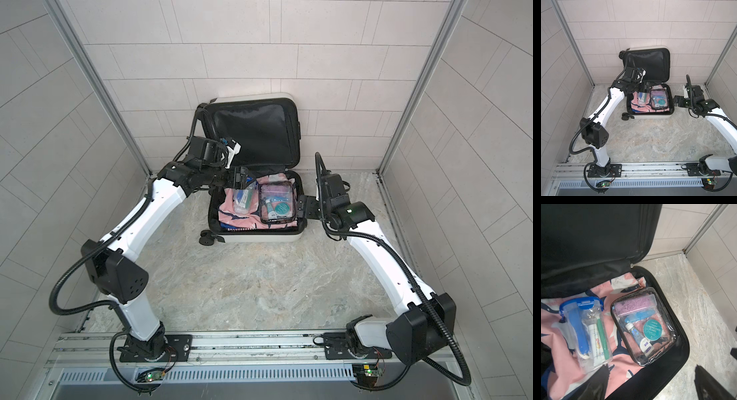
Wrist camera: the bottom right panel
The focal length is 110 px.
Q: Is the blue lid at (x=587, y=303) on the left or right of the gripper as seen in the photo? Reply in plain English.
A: Measured against the claw, the blue lid at (x=587, y=303) lies left.
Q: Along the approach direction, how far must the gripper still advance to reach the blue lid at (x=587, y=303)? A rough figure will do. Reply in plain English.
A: Looking down the gripper's axis, the fingertips are behind the blue lid at (x=587, y=303) by 169 millimeters.
